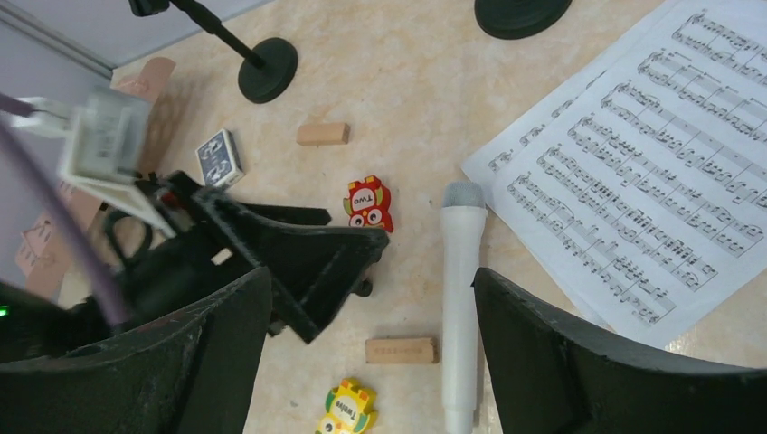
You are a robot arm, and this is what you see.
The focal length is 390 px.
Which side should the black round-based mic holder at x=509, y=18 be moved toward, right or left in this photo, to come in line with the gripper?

Left.

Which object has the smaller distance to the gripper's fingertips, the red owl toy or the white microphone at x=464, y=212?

The white microphone.

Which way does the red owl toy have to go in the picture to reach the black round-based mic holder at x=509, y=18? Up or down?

Up.

